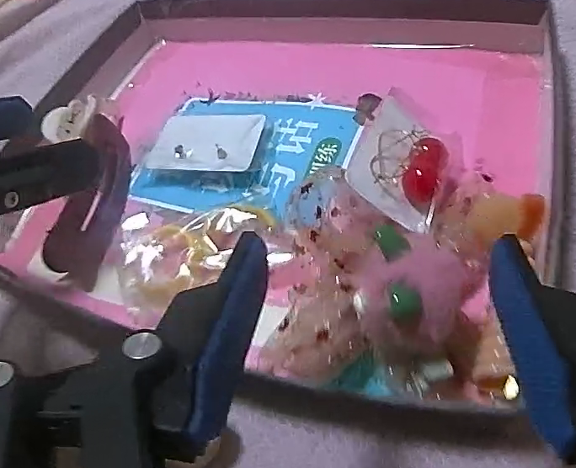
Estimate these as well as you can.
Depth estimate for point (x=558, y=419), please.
Roughly 70 millimeters
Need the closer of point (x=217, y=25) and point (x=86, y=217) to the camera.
Point (x=86, y=217)
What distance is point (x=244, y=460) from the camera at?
Roughly 190 millimeters
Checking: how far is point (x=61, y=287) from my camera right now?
Roughly 260 millimeters
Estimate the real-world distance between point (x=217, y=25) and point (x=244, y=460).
Roughly 286 millimeters
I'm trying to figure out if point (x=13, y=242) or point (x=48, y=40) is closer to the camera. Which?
Point (x=13, y=242)
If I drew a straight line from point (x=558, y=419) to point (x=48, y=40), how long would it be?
Roughly 473 millimeters
